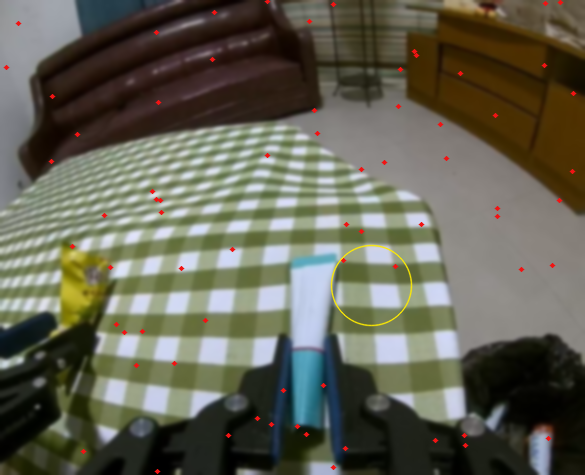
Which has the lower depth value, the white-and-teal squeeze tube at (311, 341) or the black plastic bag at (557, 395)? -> Looks like the white-and-teal squeeze tube.
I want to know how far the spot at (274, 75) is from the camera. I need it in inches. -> Depth: 61.7 inches.
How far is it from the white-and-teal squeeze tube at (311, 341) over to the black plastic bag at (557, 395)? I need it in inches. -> Roughly 9.6 inches in a straight line.
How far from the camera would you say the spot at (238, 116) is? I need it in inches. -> The spot at (238, 116) sits about 65.0 inches away.
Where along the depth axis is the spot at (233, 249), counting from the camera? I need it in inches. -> Roughly 7.0 inches from the viewpoint.
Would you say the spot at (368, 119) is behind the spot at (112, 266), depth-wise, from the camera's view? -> yes
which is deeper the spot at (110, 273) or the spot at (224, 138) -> The spot at (224, 138) is the more distant one.
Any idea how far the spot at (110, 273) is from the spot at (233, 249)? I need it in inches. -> roughly 3.7 inches
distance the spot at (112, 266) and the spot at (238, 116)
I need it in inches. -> approx 64.5 inches
